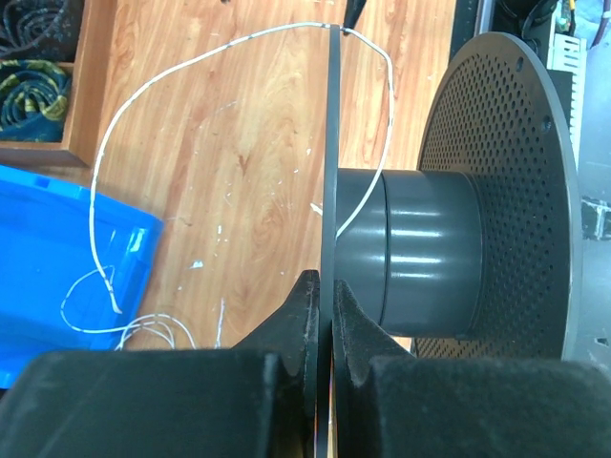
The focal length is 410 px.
estimated depth of the point at (462, 219):
0.17 metres
proximity winner the point at (350, 92) vs the point at (498, 194):
the point at (498, 194)
farther from camera (the point at (394, 253) vs the point at (577, 23)):
the point at (577, 23)
the point at (605, 274) observed depth:
0.41 metres
